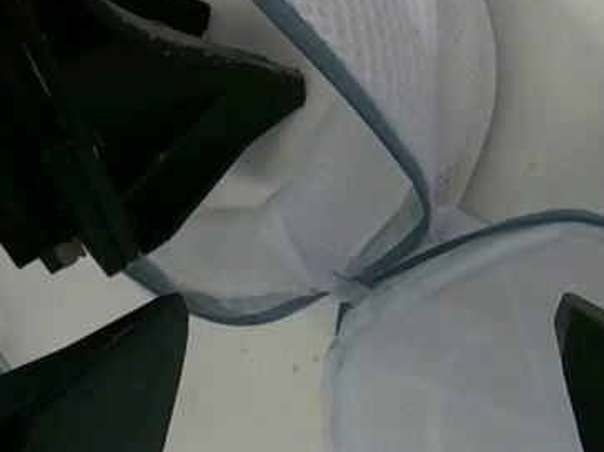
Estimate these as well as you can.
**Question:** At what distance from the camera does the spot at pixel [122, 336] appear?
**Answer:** Looks like 0.121 metres.

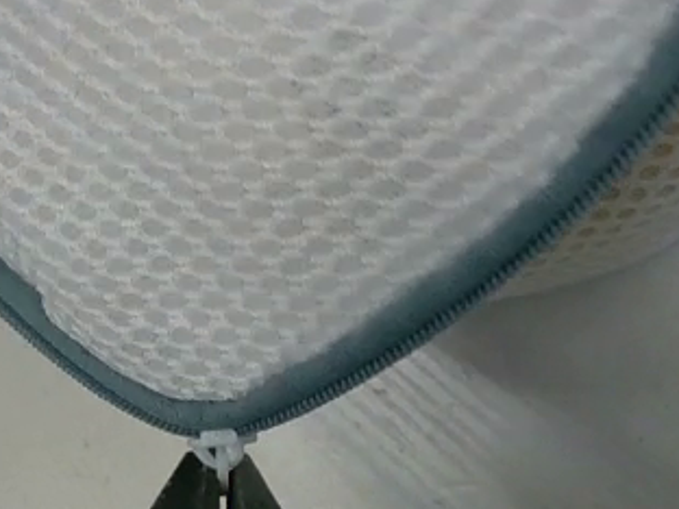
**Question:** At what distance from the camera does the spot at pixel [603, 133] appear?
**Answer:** Looks like 0.101 metres.

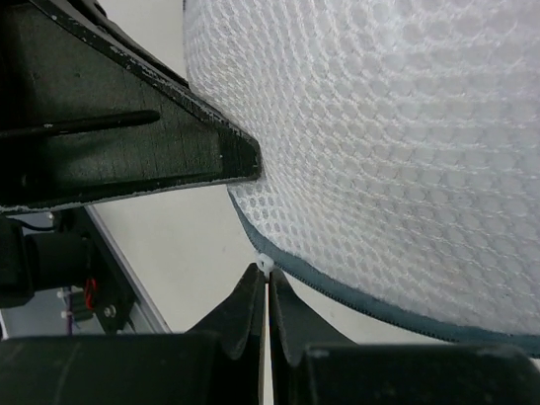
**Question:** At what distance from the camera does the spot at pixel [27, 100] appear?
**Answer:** Looks like 0.117 metres.

